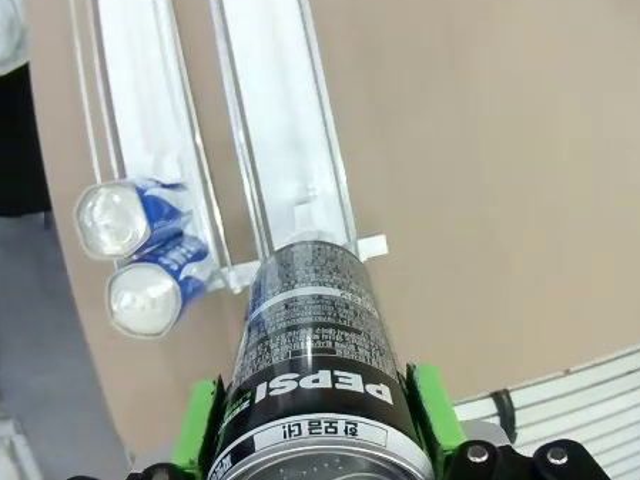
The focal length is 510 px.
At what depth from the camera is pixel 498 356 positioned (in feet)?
1.561

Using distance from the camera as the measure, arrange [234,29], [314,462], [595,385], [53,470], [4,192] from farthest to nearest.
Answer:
1. [53,470]
2. [4,192]
3. [595,385]
4. [234,29]
5. [314,462]

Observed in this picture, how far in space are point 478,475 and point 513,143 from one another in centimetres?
41.2

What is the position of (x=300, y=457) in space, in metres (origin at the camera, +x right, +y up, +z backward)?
(-0.004, -0.046, -0.103)

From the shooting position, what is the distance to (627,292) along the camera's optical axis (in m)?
0.474

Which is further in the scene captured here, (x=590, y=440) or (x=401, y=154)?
(x=590, y=440)

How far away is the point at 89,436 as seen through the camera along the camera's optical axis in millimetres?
1431

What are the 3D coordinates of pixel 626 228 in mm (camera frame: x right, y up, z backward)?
(314, 14, -466)

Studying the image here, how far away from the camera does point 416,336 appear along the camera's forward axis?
0.470 metres

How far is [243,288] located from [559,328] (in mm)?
314

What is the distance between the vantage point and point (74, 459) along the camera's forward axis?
1.439 m

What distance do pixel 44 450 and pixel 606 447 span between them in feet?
5.249

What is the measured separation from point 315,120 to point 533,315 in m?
0.279

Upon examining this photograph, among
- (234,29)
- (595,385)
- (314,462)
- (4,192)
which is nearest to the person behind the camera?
(314,462)

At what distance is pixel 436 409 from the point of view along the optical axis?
0.402ft

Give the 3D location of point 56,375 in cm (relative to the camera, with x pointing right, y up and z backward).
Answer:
(-81.0, -41.3, -140.5)

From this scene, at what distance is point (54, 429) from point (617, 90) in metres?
1.690

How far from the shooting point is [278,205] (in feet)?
1.459

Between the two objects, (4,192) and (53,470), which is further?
(53,470)

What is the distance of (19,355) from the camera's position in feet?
4.578

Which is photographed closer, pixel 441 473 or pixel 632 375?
pixel 441 473

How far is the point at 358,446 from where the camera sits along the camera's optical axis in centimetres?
10.1

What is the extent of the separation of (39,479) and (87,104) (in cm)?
155.8
